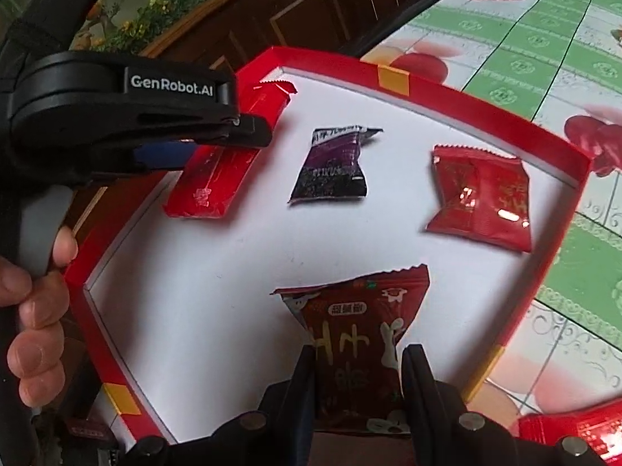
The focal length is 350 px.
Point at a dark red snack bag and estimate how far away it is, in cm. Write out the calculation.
Location: (357, 321)
Edges: (350, 280), (376, 433)
Apparent span = √((376 - 350)² + (433 - 280)²) = 155 px
True span ≈ 4.9 cm
Distance = focal length × true span / apparent span = 350 × 4.9 / 155 = 11.1 cm
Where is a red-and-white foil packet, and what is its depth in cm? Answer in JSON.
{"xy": [207, 186], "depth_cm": 16.3}
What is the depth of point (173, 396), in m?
0.170
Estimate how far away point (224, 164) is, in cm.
16.8
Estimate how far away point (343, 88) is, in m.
0.238
